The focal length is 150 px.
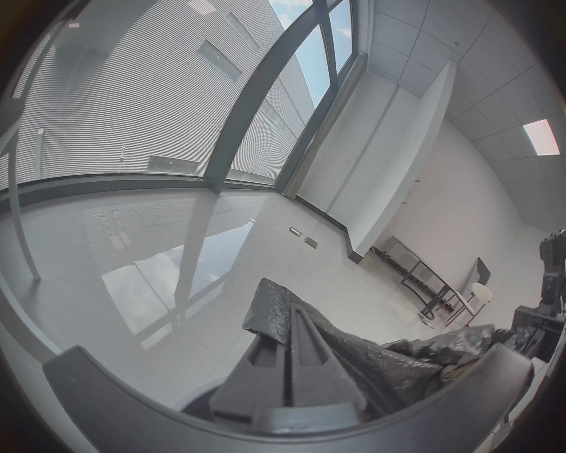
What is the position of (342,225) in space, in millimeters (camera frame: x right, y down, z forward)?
(1039, -28, 2550)

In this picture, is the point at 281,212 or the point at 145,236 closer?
the point at 145,236

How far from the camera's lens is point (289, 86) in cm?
121.3

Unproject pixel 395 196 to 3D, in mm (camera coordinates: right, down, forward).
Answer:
(1072, -291, 1224)

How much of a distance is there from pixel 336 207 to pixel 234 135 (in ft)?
6.725

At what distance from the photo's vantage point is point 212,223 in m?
0.790

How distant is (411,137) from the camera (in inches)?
55.11

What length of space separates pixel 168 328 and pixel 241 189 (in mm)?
1464

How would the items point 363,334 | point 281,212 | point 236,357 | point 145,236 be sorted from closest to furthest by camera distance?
point 236,357 → point 145,236 → point 363,334 → point 281,212

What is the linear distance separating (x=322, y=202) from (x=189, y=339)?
2.598 metres

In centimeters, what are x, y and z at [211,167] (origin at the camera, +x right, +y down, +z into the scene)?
(-56.6, -47.8, 110.3)

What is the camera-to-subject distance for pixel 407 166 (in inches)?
46.61

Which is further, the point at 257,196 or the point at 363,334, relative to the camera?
the point at 257,196

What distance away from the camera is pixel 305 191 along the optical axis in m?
2.642

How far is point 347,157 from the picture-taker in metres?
2.296

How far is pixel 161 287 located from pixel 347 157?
9.065ft

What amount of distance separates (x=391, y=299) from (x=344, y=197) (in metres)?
1.793

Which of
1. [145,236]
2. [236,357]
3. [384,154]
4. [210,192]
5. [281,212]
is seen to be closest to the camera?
[236,357]

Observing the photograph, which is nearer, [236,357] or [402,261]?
[236,357]

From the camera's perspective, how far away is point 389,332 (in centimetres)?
68.5

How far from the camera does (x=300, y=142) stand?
2215 mm

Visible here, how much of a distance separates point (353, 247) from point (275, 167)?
1514mm

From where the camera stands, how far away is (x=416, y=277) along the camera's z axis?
6.778ft
